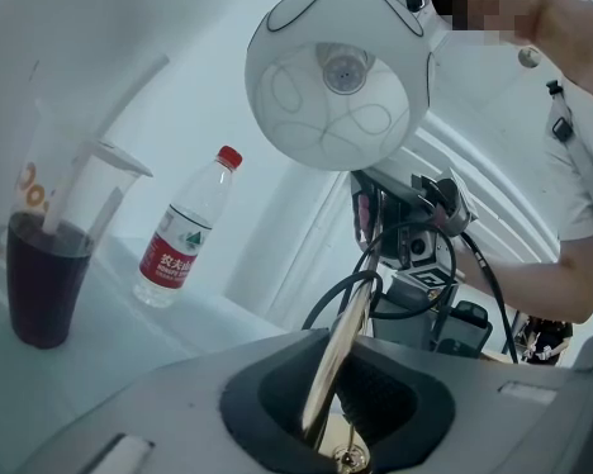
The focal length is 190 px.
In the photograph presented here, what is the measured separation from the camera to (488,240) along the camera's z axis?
1.473 metres

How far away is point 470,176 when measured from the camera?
3.667 ft

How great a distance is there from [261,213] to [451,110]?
2.224 meters

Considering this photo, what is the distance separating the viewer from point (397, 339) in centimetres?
91.6

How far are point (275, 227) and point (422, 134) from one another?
126.1 cm

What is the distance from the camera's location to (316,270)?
118.7 centimetres

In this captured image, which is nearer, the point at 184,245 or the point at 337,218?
the point at 184,245

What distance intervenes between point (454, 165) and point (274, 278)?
1583 mm

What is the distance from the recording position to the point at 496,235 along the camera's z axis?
147.1cm

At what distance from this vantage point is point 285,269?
118.6cm

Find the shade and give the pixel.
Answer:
(338, 74)

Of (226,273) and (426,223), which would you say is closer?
(426,223)

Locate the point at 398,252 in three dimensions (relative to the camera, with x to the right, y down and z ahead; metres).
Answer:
(0.121, 0.020, 0.208)

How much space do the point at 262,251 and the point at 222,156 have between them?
106.4 centimetres

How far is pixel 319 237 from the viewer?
47.43 inches

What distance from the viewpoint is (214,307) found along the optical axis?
32.2cm

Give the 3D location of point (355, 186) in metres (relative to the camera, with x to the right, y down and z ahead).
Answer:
(0.067, -0.058, 0.207)

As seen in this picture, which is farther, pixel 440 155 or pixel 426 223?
pixel 440 155
